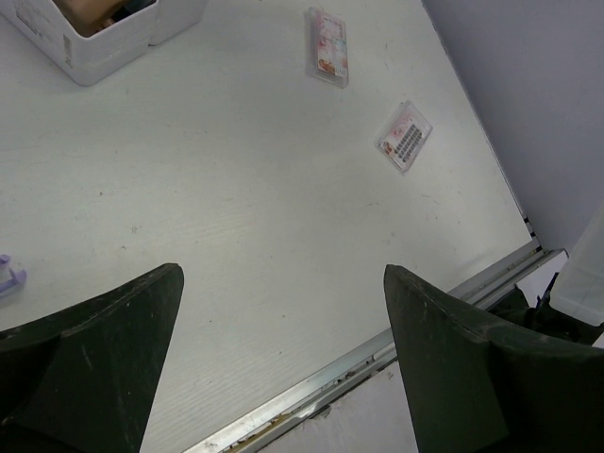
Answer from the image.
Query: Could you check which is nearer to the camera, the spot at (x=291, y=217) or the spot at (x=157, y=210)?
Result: The spot at (x=157, y=210), it seems.
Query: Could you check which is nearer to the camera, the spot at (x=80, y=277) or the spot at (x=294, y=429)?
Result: The spot at (x=80, y=277), it seems.
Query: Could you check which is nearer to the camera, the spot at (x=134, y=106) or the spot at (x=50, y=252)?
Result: The spot at (x=50, y=252), it seems.
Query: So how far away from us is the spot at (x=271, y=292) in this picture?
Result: Its depth is about 15.8 inches.
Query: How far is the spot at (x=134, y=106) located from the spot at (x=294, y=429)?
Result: Roughly 14.6 inches.
